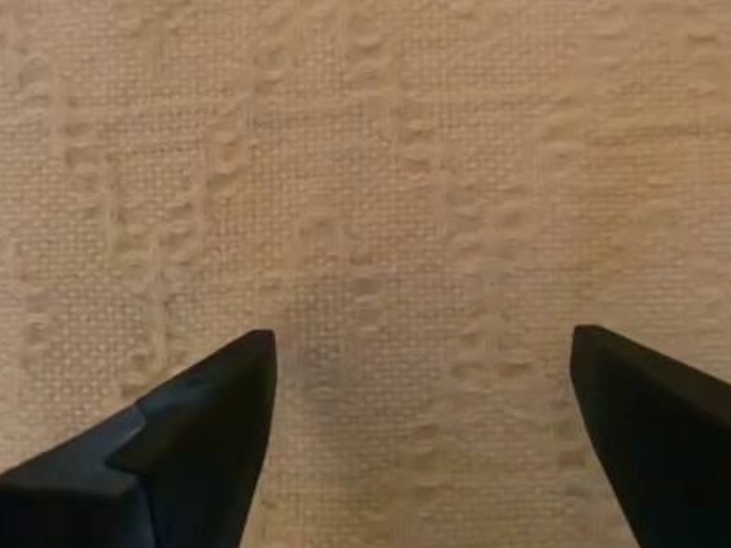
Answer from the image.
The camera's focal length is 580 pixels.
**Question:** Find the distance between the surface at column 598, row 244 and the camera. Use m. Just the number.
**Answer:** 0.119

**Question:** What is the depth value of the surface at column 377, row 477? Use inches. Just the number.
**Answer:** 4.8

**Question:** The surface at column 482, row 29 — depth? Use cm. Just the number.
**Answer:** 11.8

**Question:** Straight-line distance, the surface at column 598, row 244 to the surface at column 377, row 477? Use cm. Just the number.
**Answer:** 6.6

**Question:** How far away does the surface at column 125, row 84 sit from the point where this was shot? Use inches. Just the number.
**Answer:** 4.7

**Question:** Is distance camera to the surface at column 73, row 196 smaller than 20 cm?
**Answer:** Yes.

